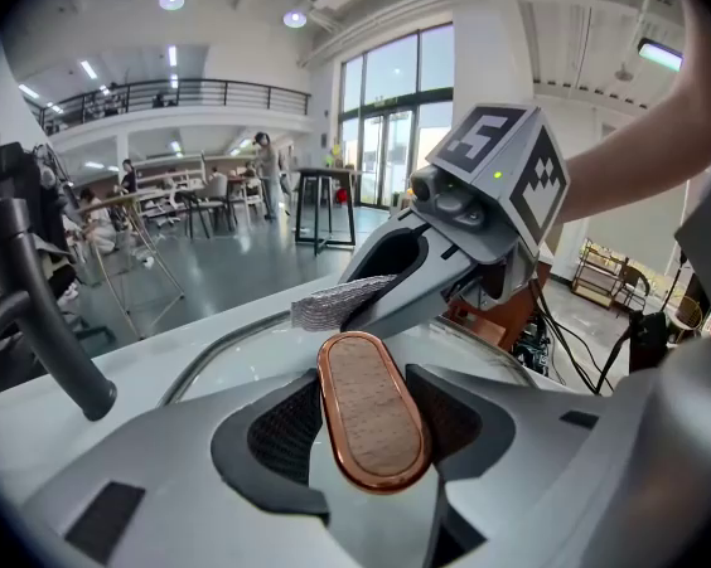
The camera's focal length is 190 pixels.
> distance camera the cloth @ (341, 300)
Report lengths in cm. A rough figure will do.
~12cm
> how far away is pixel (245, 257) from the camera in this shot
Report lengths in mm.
~1570mm
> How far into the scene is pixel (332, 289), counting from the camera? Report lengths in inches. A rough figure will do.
~5in
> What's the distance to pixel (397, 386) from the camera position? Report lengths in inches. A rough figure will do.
~3in
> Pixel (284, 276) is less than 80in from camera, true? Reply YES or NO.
YES
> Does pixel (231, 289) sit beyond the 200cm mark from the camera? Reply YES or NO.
NO
